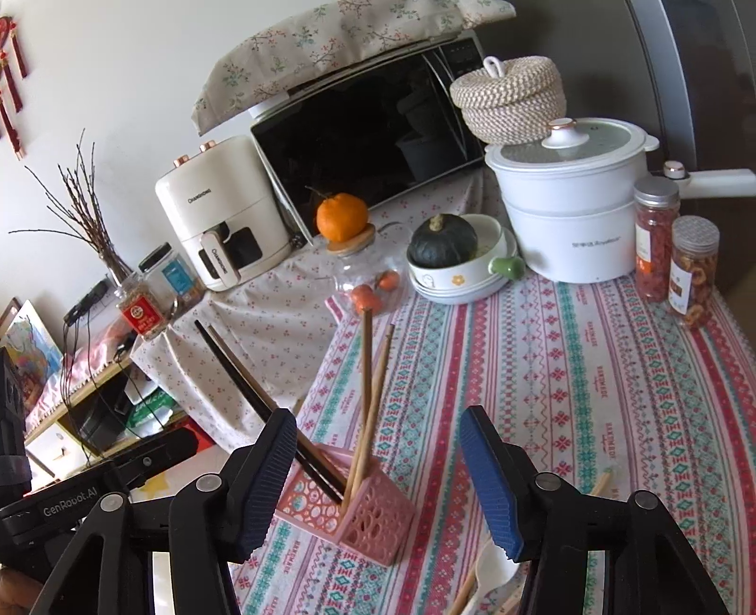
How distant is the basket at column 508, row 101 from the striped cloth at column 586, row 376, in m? 0.348 metres
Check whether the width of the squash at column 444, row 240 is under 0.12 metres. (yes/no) yes
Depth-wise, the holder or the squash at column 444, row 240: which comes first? the holder
